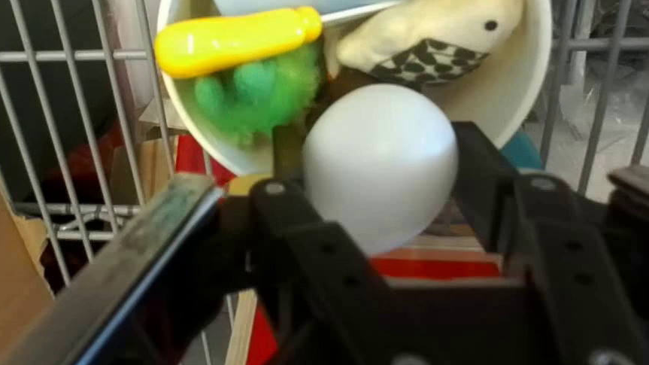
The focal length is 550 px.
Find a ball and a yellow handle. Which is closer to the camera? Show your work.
Ball: at (380, 166), depth: about 14.6 cm
Yellow handle: at (238, 42), depth: about 17.3 cm
Comparison: 14.6 < 17.3
Closer to the camera: ball
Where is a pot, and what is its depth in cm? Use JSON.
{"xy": [511, 71], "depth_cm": 18.2}
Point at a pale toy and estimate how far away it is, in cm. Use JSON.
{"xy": [441, 18], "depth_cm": 17.6}
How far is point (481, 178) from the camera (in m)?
0.143
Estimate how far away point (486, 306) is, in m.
0.091
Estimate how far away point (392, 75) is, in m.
0.195
